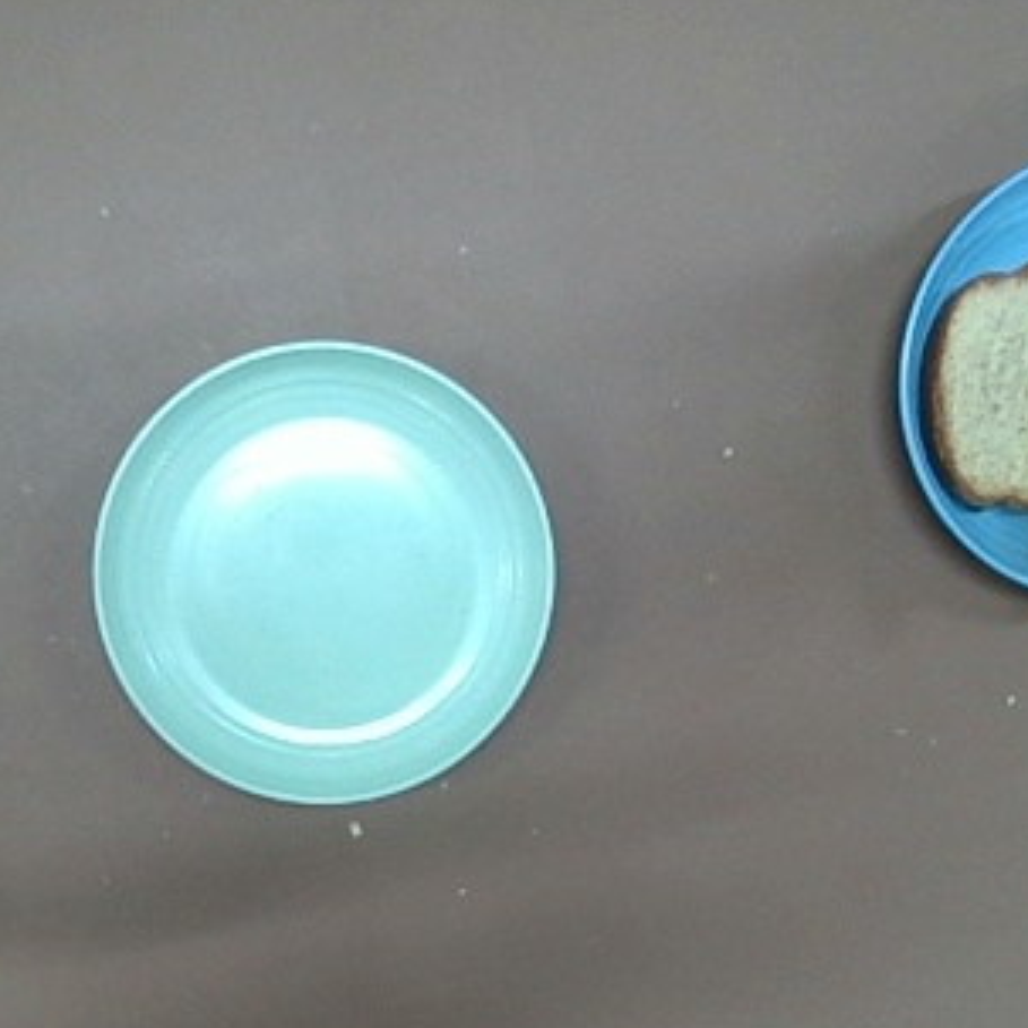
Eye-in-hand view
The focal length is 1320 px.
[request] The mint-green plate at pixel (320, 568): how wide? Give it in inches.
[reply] About 7.7 inches
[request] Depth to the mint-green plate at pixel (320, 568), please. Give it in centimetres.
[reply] About 58.3 centimetres
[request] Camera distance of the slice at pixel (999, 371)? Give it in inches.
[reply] About 22.4 inches
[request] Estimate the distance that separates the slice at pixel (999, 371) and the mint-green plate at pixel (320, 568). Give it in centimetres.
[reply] About 30.8 centimetres
